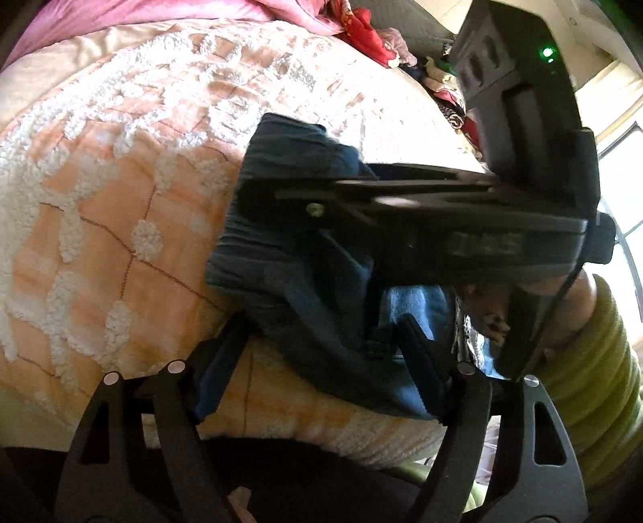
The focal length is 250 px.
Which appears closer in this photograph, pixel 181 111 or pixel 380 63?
pixel 181 111

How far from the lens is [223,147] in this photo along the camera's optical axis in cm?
13.2

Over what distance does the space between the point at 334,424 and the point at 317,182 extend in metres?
0.14

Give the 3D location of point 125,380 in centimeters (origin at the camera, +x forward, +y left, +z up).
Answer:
(6.1, 7.1, -4.5)

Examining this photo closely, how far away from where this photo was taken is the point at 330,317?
0.09m

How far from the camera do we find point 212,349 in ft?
0.27

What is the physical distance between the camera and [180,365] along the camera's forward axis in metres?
0.07

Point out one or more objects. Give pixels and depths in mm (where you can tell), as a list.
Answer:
- green sleeve (595, 354)
- pants (305, 281): 86 mm
- bed (120, 250): 86 mm

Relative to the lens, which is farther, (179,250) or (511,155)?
(179,250)

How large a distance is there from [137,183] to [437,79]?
195.4 cm

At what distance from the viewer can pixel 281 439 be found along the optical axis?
0.11 metres

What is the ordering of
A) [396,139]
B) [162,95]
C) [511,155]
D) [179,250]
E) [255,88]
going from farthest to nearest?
[396,139] > [255,88] > [162,95] > [179,250] > [511,155]

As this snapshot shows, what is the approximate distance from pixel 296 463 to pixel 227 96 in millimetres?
262

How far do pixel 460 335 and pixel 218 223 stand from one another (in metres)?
0.18

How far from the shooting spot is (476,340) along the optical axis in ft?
0.55

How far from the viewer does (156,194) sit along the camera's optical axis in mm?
101

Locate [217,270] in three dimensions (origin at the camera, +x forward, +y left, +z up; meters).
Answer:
(0.078, 0.035, -0.005)

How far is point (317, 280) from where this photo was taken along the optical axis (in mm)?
90
